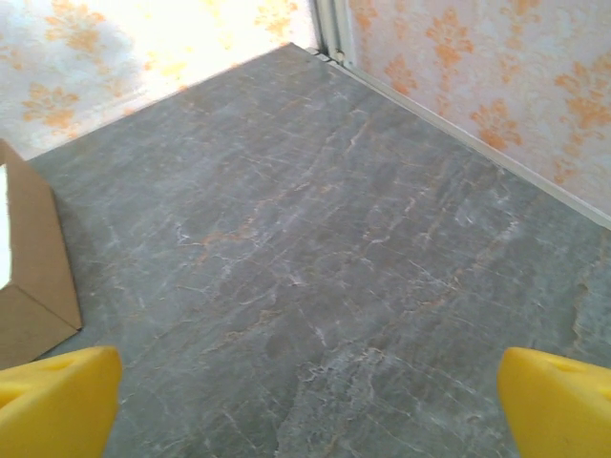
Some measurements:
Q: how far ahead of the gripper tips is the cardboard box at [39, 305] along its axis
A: The approach depth from the fingertips to the cardboard box at [39, 305] is about 0.10 m.
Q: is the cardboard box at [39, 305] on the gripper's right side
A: no
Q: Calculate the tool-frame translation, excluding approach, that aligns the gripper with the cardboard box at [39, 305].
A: To line the gripper up with the cardboard box at [39, 305] in its own frame, it should move 0.16 m to the left and 0.06 m down.
